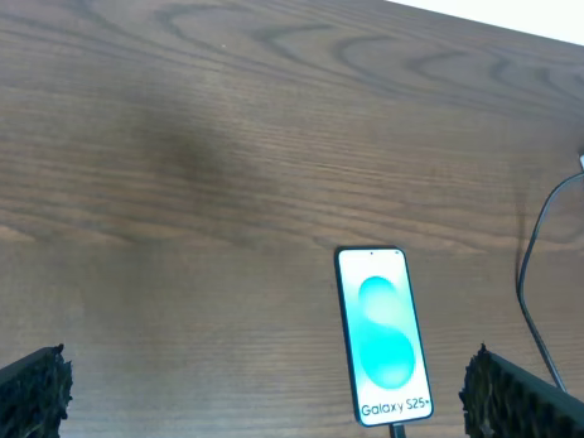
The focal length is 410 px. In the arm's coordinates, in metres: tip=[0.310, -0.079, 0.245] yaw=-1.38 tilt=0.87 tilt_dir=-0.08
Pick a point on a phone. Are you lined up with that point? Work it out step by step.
Phone: at (391, 395)
Where the gripper would land if lowered vertically: (171, 383)
Gap right in the image ≈ 0.190 m
Gap up in the image ≈ -0.008 m
Image right, in the arm's axes = (cos(yaw), sin(yaw)) = (cos(-1.38), sin(-1.38)) = (0.190, -0.982)
Image up, in the arm's axes = (-sin(yaw), cos(yaw)) = (0.982, 0.190)
Move = gap right * image right + gap up * image up = 0.190 * (0.190, -0.982) + (-0.008) * (0.982, 0.190) = (0.028, -0.188) m
Goal = tip + move = (0.310, -0.079) + (0.028, -0.188) = (0.338, -0.267) m
Length of the move = sqrt(0.028^2 + (-0.188)^2) = 0.190 m
Lined up (within 0.02 m)? 0.190 >= 0.02, so no
